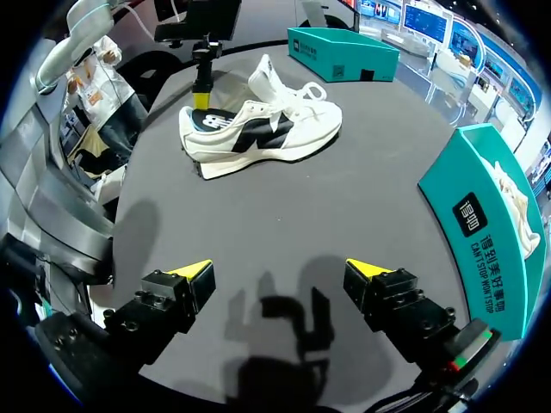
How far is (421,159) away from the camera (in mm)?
296

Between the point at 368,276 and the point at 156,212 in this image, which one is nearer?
the point at 368,276

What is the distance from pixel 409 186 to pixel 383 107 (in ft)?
0.859

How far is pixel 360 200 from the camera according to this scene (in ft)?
0.870

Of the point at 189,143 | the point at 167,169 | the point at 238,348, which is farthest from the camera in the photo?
the point at 167,169

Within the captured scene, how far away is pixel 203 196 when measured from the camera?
0.292 meters

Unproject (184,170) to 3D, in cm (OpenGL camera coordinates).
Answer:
(-18.8, 5.4, -32.6)

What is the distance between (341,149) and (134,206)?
43.4cm

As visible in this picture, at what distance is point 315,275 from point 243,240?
110 millimetres

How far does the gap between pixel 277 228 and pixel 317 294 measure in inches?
4.19

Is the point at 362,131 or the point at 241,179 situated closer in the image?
the point at 241,179

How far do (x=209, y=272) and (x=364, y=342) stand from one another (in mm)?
217

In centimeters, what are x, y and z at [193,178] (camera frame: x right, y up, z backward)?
(-16.1, 3.6, -31.5)

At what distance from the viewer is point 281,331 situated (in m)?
0.183

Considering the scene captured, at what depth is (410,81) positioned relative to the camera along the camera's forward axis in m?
0.508

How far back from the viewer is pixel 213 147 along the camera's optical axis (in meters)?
0.259

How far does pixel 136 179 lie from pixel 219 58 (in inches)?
32.77

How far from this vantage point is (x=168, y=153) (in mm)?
362

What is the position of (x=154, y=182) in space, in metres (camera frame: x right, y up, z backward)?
(-0.264, 0.032, -0.321)

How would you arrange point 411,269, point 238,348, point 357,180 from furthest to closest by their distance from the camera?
point 357,180 → point 411,269 → point 238,348

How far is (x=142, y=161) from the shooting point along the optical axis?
1.191ft

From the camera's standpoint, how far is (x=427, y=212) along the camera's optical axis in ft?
0.786
